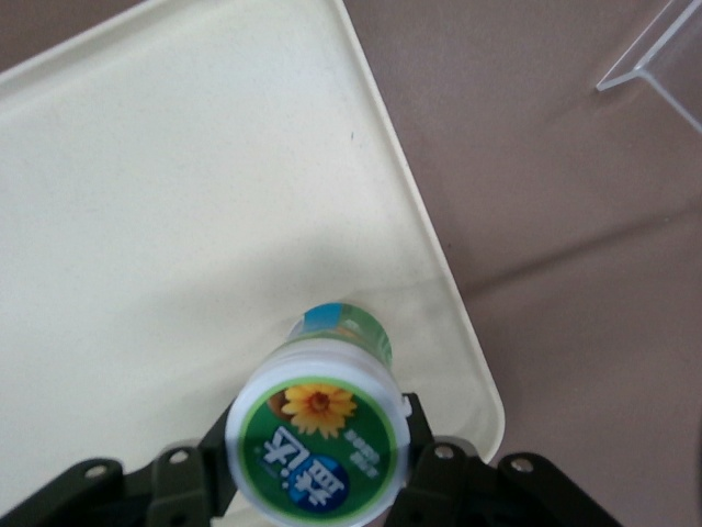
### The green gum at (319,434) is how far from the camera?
~12.1 centimeters

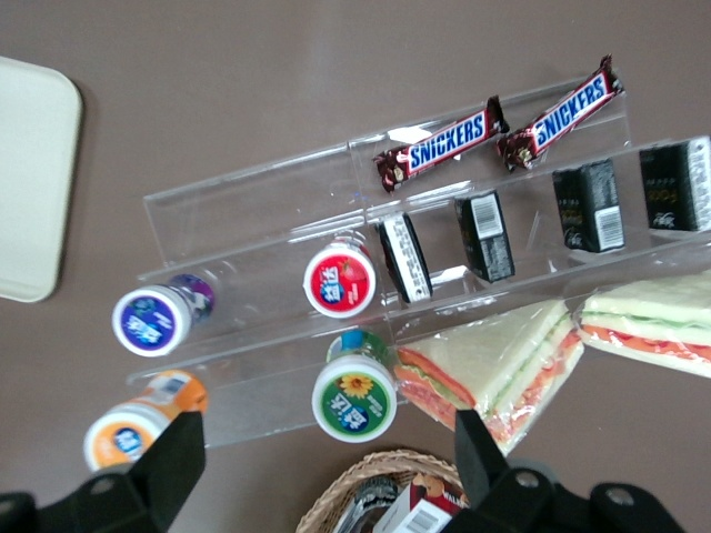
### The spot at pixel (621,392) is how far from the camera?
~50.4 centimeters

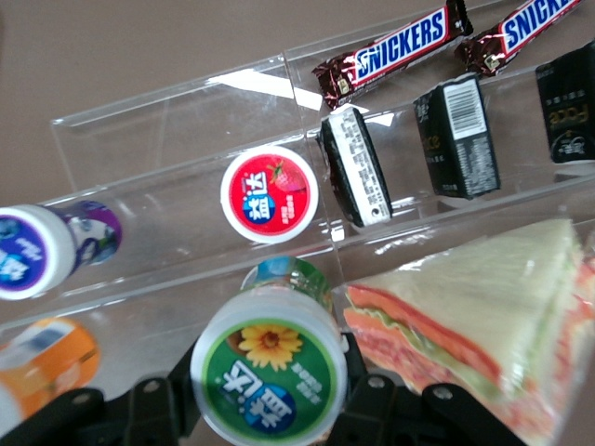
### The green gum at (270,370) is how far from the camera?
~11.7 centimeters

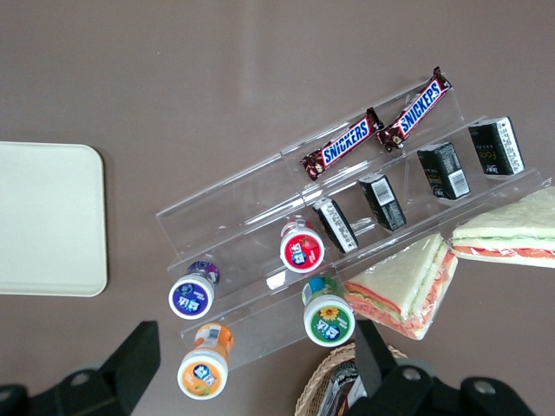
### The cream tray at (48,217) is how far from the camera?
~57.6 centimeters

